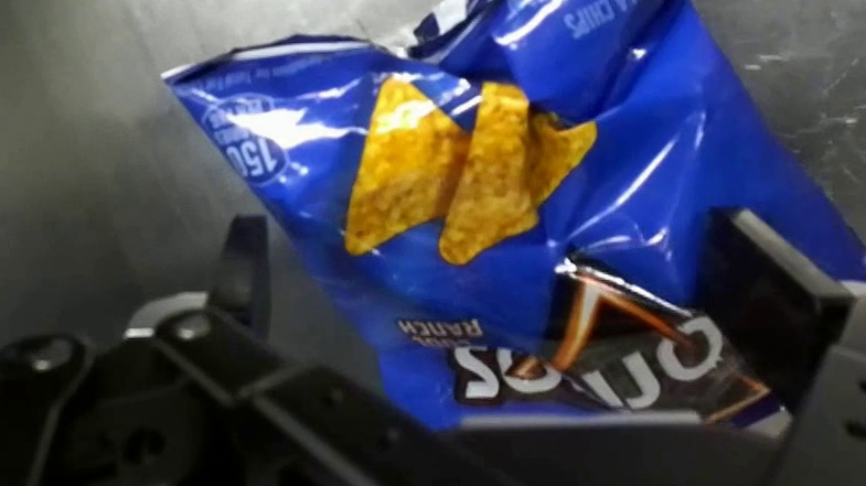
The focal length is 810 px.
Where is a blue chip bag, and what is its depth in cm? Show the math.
Pixel: (489, 172)
Edge pixels: (339, 304), (754, 106)
Span in the image = sqrt((754 - 339)^2 + (304 - 106)^2) = 460 px
Physical span: about 9.8 cm
Distance = focal length * physical span / span in the image = 810 * 9.8 / 460 = 17.3 cm
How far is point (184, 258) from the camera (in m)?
0.23
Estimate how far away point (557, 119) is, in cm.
16.8
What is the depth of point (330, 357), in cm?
23.5
